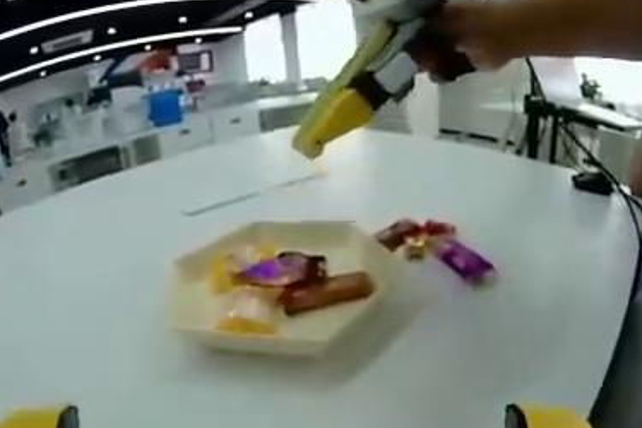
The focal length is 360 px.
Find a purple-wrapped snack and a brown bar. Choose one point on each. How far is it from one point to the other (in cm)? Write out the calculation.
Purple-wrapped snack: pixel (274, 267), depth ≈ 33.1 cm
Brown bar: pixel (327, 291), depth ≈ 31.3 cm
Difference in the image plane ≈ 5.1 cm
Depth difference = 33.1 - 31.3 = 1.8 cm
Straight-line distance = sqrt(difference in the image plane^2 + depth difference^2) = sqrt(5.1^2 + 1.8^2) = 5.4 cm
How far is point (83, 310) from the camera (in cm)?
35.5
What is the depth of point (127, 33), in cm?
526.9
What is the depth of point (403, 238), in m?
0.408
